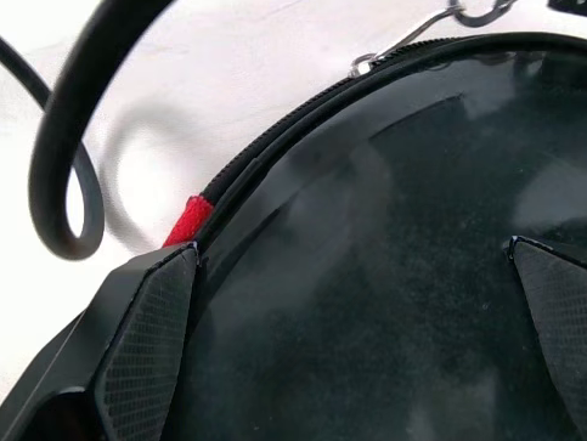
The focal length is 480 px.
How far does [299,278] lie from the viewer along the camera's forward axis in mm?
99

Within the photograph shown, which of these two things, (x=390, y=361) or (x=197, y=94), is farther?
(x=197, y=94)

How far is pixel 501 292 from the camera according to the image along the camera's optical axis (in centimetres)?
9.9

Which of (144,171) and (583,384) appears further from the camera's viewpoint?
(144,171)

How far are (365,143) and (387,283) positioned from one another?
0.107 ft

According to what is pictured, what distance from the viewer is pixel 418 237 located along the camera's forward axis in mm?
105

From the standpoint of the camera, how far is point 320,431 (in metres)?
0.088

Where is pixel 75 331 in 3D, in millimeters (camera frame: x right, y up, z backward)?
(-30, -15, -65)

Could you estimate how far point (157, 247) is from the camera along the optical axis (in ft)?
0.379

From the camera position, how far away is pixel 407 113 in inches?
4.48

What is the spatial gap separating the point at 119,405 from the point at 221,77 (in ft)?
0.336

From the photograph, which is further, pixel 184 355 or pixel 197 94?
pixel 197 94

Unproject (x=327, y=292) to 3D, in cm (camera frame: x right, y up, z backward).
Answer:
(0.7, -1.5, -9.9)

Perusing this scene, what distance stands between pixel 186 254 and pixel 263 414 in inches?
1.29

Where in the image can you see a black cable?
[65,142]

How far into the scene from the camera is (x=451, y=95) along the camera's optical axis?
0.382 ft

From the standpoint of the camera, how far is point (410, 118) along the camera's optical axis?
114 mm

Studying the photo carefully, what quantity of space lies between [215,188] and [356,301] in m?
0.038
